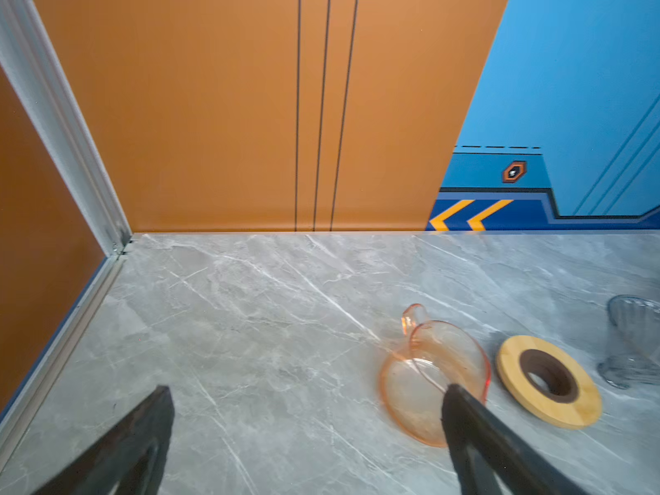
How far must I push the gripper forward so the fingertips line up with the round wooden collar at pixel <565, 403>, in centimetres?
~13.1 cm
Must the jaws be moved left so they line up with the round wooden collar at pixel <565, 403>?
no
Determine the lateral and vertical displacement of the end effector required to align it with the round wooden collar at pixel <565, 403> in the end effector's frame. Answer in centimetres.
right: 28.1 cm, down: 19.4 cm
